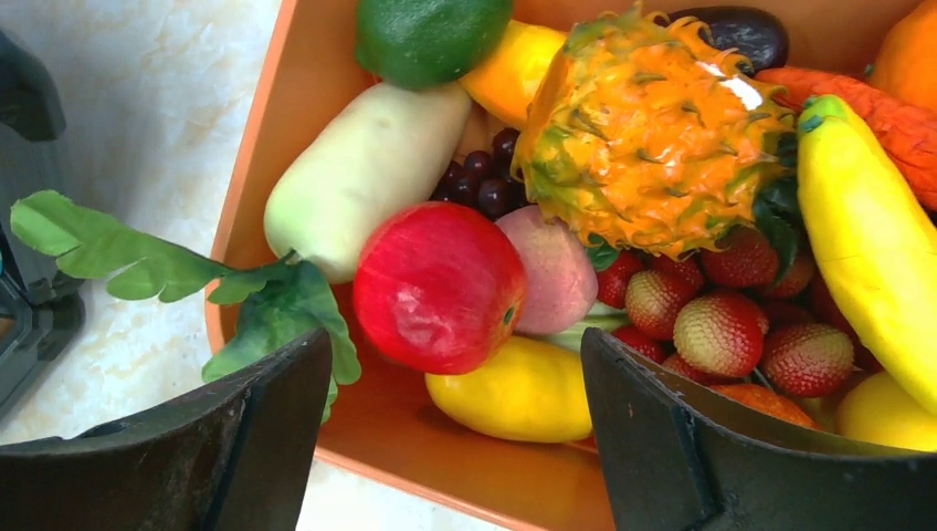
After a quarter turn counterclockwise, is the red apple at [440, 281] below or above the round yellow toy fruit at [880, 415]?
(A) below
(B) above
=> (A) below
If I put my fingers on the right side of the red apple at [440, 281], from the camera's view, are they between the red apple at [440, 281] and the round yellow toy fruit at [880, 415]?
(A) no
(B) yes
=> (B) yes
